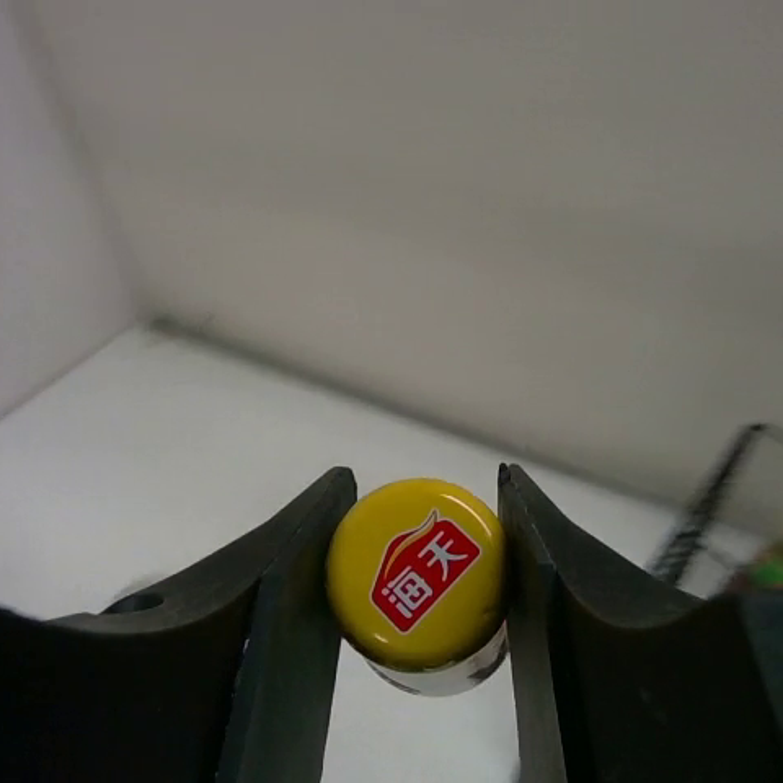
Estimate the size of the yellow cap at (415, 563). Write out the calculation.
True size: about 3.2 cm
Opposite edges: (415, 480), (415, 669)
Size in the image = 669 - 480 = 189 px
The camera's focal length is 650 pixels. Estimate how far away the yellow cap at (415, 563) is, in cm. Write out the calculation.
Depth = focal length * true size / size in the image = 650 * 3.2 / 189 = 11.0 cm
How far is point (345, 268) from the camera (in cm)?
68.4
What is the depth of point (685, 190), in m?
0.483
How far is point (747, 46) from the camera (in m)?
0.410
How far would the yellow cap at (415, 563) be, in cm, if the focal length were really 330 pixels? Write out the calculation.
Depth = focal length * true size / size in the image = 330 * 3.2 / 189 = 5.6 cm
